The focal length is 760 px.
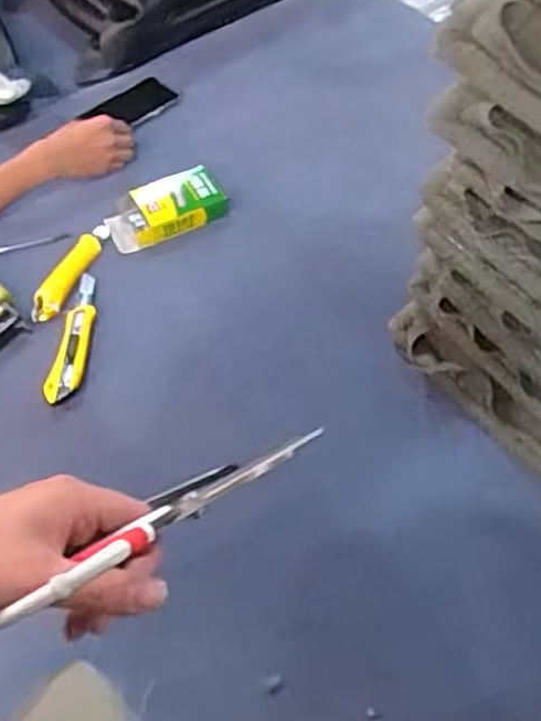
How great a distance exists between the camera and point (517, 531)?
2.644 feet

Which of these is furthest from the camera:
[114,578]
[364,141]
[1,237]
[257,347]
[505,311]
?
[364,141]

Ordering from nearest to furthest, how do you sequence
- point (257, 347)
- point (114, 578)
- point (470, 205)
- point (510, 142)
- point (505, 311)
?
point (114, 578), point (510, 142), point (470, 205), point (505, 311), point (257, 347)

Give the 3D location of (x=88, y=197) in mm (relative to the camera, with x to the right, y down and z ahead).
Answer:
(-267, -240, 1085)

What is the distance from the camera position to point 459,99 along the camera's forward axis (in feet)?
1.871

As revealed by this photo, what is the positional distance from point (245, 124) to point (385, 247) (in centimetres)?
34.1

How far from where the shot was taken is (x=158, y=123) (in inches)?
45.93

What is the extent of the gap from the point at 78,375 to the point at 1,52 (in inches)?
29.15

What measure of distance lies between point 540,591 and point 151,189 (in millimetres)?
684

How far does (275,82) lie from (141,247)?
41.5cm

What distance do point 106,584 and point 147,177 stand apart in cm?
80.8

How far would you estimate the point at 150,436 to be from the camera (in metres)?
0.855

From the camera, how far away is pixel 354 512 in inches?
31.41

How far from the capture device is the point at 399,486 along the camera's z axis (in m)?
0.817

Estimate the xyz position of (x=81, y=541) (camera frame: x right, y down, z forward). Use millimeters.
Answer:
(-106, 101, 428)

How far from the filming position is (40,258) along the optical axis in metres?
1.008

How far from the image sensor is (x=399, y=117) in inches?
45.55

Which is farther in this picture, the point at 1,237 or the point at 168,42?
the point at 168,42

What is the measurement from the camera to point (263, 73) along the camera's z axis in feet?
4.128

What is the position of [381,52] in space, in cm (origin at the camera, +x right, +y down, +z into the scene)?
(18.3, -50.9, 124.8)

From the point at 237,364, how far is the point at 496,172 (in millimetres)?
396

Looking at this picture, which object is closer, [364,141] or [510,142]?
[510,142]

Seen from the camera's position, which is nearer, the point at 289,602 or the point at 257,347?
the point at 289,602
